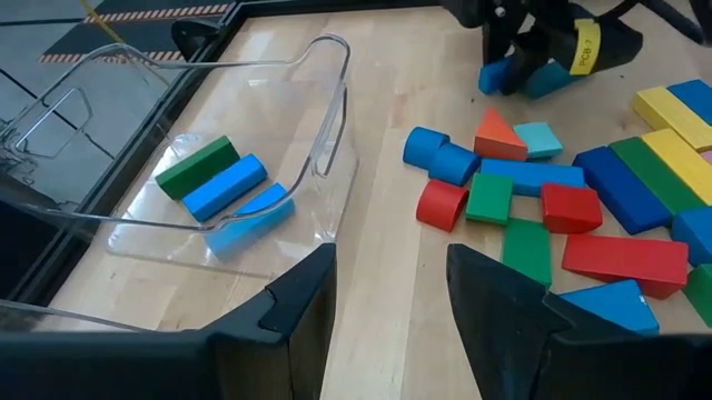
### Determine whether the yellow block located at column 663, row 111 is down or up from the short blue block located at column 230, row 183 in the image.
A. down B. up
B

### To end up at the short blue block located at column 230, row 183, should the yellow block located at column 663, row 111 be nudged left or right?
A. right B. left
B

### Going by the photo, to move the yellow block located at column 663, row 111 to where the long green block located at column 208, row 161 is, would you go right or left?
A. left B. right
A

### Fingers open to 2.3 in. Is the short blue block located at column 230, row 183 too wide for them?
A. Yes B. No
B

